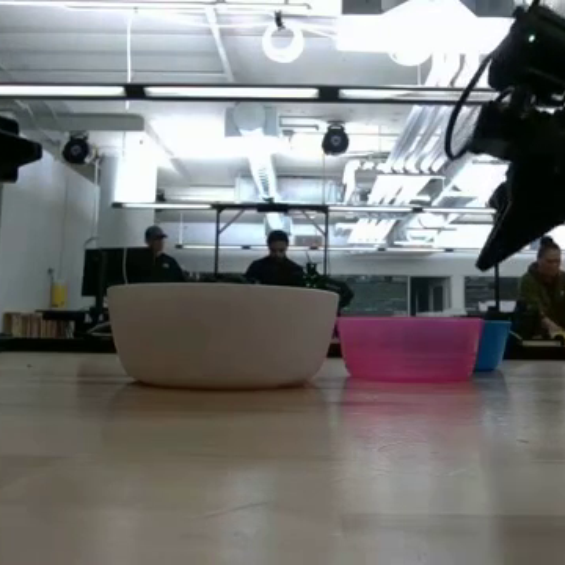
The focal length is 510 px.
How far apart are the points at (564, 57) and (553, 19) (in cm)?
5.1
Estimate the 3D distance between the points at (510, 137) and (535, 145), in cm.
7.6
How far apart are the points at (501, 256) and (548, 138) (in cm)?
10.7
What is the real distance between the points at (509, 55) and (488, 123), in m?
0.074
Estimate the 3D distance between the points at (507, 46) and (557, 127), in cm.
13.5
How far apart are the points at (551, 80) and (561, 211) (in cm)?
12.7
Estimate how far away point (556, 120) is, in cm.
42.9
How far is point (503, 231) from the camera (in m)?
0.431
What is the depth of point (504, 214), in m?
0.428
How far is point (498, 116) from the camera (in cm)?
42.0
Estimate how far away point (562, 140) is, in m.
0.361
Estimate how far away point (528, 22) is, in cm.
45.0
